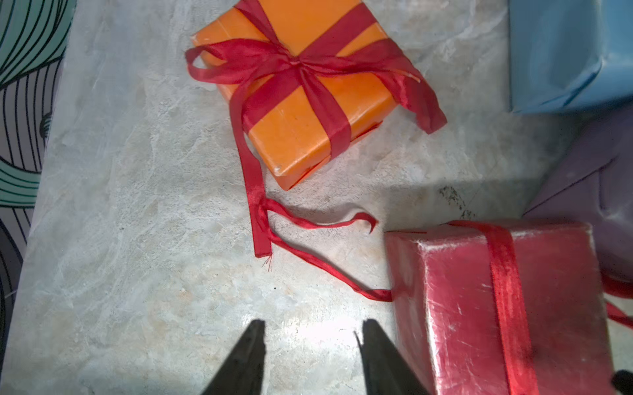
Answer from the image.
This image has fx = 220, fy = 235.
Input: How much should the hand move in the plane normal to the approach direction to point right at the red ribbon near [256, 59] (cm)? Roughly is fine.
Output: left: 4 centimetres, up: 10 centimetres
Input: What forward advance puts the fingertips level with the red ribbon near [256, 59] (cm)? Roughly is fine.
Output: about 14 centimetres
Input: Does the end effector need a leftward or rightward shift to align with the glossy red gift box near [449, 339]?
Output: right
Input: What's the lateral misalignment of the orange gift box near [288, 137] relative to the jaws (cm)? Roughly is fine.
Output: left: 2 centimetres
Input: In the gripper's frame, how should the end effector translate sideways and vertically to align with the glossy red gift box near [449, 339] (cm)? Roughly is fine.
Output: right: 10 centimetres, down: 7 centimetres
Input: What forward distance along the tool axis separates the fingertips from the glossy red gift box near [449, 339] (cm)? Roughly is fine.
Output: about 4 centimetres
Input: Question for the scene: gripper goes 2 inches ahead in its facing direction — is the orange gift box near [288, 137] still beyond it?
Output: yes
